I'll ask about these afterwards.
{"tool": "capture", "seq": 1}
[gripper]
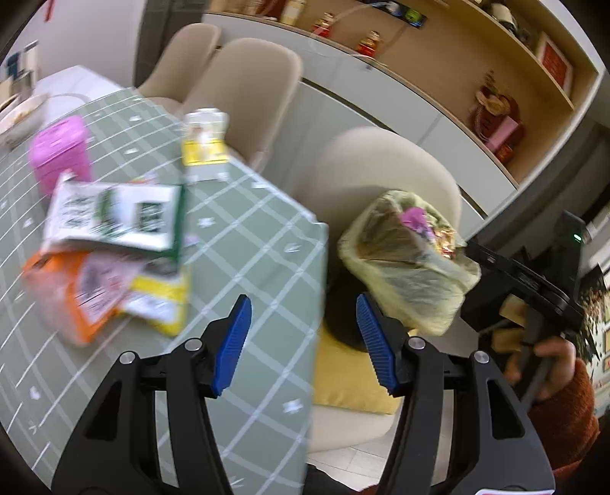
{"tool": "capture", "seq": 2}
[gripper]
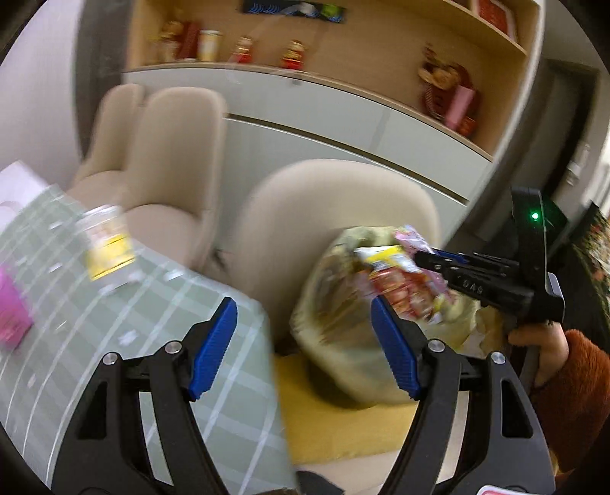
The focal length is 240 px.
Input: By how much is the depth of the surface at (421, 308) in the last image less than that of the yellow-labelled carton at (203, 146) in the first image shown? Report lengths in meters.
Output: 0.062 m
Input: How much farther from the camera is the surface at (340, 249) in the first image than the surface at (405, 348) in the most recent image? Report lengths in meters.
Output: 0.283 m
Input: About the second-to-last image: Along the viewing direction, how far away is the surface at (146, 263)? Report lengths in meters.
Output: 0.166 m
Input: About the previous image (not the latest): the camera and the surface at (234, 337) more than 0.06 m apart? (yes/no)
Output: yes
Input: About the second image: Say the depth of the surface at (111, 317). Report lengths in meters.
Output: 0.189 m
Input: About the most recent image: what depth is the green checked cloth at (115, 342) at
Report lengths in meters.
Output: 0.172 m
